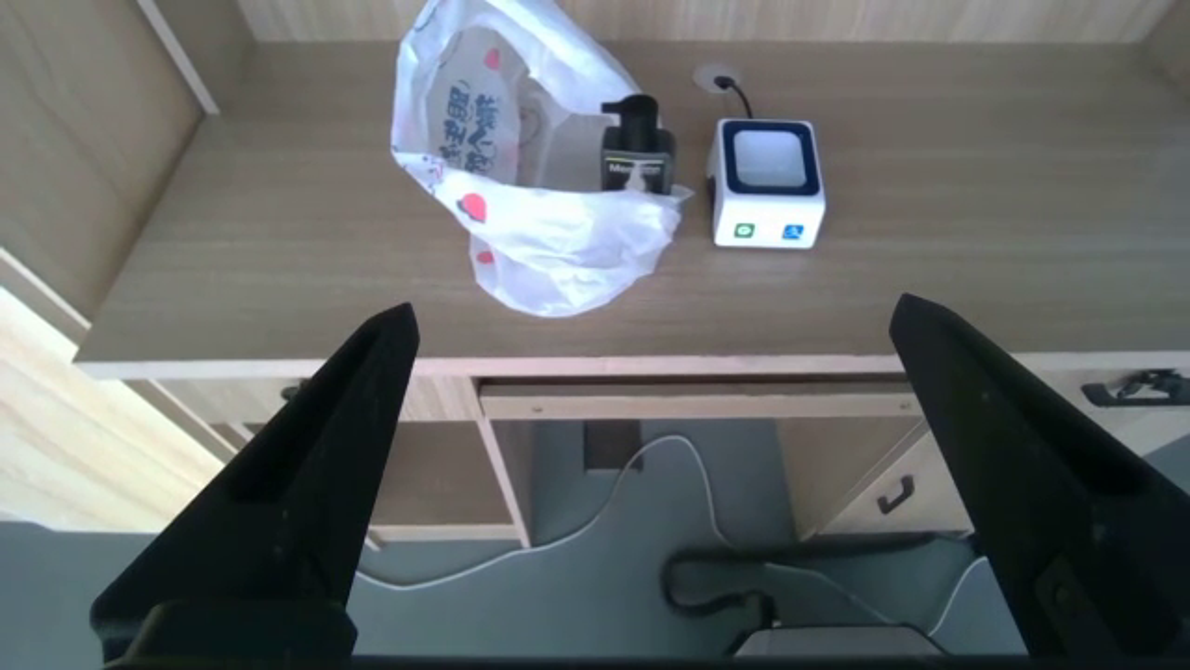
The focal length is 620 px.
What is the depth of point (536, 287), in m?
0.507
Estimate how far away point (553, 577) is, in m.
1.112
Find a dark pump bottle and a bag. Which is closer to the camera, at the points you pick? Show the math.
Dark pump bottle: pixel (638, 146), depth ≈ 51.3 cm
Bag: pixel (510, 77), depth ≈ 64.8 cm
Depths: 51.3 < 64.8
Answer: dark pump bottle
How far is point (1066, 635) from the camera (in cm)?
8.1
